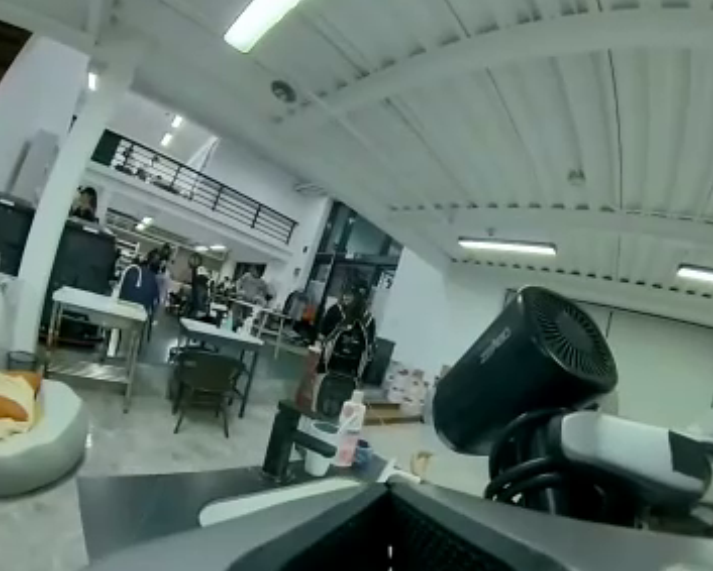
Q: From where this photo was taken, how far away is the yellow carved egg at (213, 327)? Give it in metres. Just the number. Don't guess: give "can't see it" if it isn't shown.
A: can't see it
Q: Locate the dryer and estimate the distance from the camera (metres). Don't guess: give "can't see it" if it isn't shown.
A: (522, 372), 0.13 meters
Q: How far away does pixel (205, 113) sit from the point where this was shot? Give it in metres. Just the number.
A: 2.66
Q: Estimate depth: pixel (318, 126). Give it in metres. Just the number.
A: 2.67
